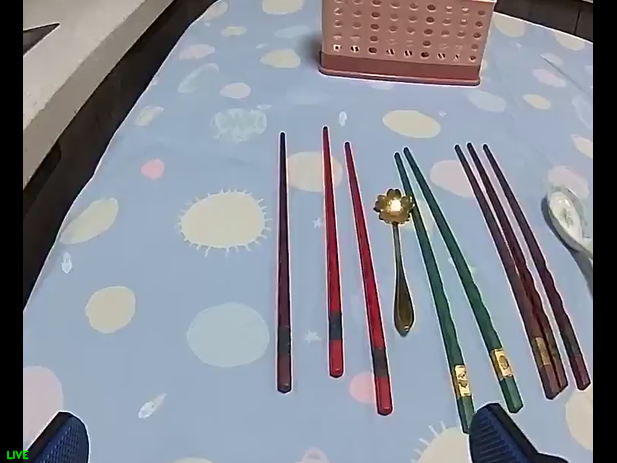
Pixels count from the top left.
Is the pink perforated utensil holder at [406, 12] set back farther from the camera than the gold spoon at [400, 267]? yes
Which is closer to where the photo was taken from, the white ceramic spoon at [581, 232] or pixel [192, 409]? pixel [192, 409]
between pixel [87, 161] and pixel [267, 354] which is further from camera pixel [87, 161]
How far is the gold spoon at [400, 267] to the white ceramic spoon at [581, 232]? 164 mm
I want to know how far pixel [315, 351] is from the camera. 261 mm
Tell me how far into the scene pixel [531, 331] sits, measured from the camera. 268 mm
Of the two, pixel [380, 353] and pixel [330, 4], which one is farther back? pixel [330, 4]
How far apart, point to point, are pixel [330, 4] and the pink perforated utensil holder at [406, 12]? 77 mm
